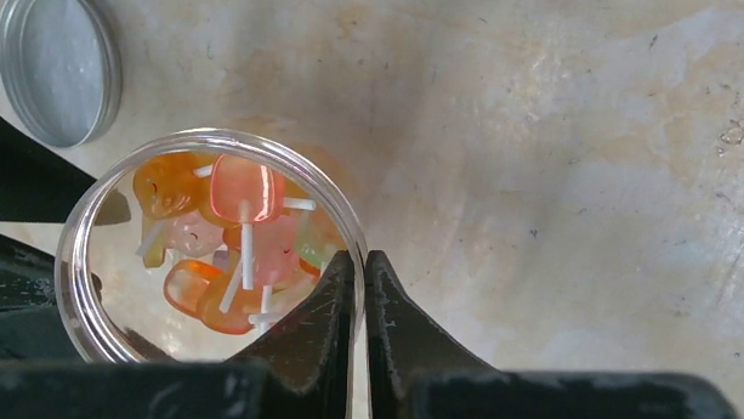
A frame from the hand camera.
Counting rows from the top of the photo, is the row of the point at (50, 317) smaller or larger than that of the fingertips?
The row number is larger for the point at (50, 317).
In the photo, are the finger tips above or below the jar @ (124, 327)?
The finger tips appear above the jar @ (124, 327) in the photo.
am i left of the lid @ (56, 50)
no
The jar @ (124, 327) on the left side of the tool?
yes
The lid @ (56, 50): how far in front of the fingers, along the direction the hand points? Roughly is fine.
15 centimetres from the fingertips.
